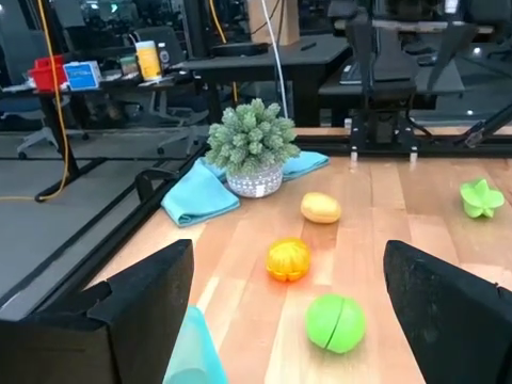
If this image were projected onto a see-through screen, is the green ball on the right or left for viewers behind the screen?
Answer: Left
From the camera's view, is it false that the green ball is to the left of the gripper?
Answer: Yes
